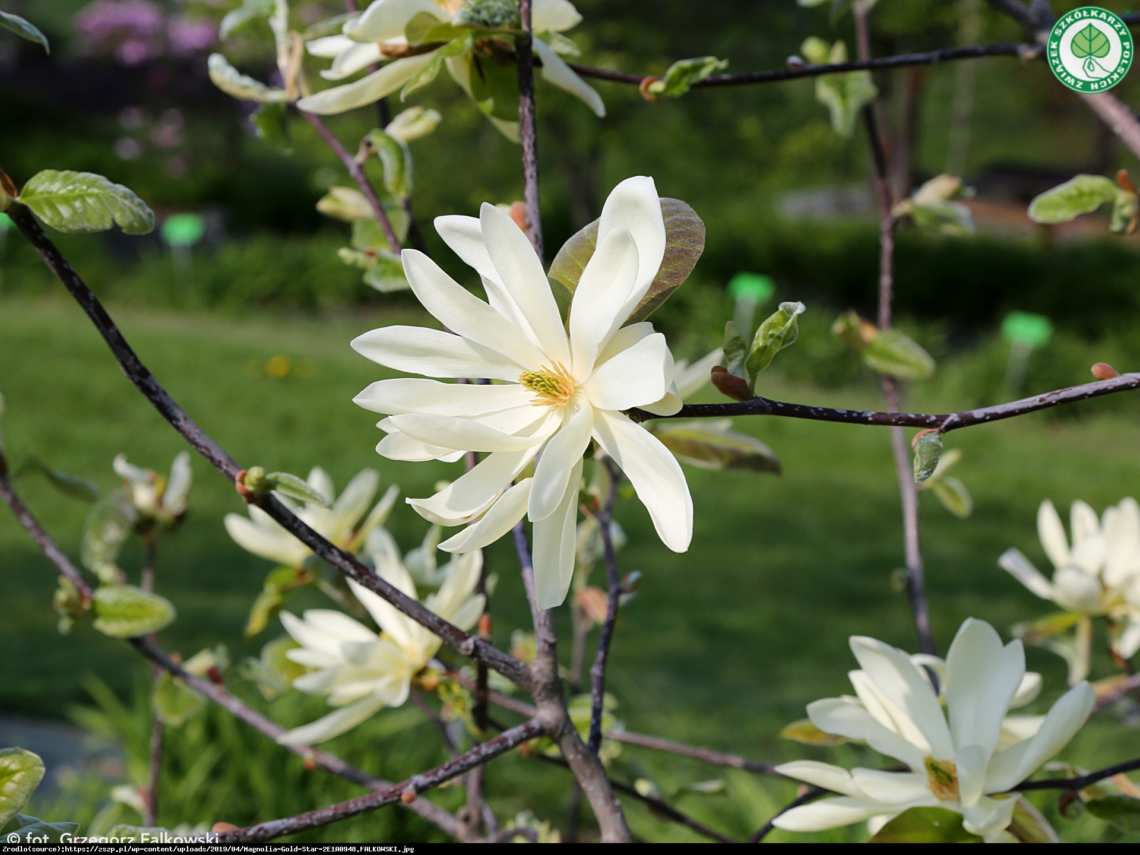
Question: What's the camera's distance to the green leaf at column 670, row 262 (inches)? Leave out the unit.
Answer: 15.4

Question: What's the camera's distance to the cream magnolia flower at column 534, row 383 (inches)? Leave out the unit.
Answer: 15.5

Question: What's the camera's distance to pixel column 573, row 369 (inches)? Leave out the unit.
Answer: 15.4

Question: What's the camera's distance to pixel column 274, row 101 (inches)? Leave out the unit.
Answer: 21.7

